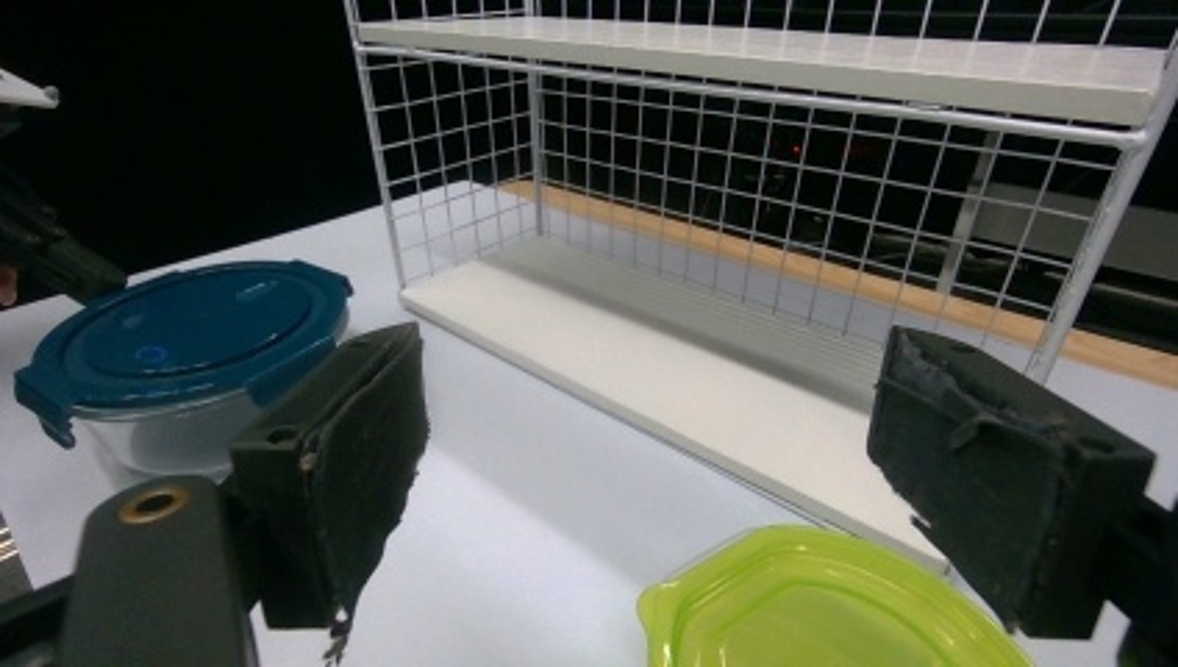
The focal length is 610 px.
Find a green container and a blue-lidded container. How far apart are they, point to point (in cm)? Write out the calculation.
Green container: pixel (818, 612), depth ≈ 18.5 cm
Blue-lidded container: pixel (179, 357), depth ≈ 29.8 cm
Offset in the image plane ≈ 28.4 cm
Depth offset = 29.8 - 18.5 = 11.3 cm
Straight-line distance = √(offset in the image plane² + depth offset²) = √(28.4² + 11.3²) = 30.6 cm
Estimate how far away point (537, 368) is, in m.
0.383
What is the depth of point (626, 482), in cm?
31.0
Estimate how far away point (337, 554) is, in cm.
6.8
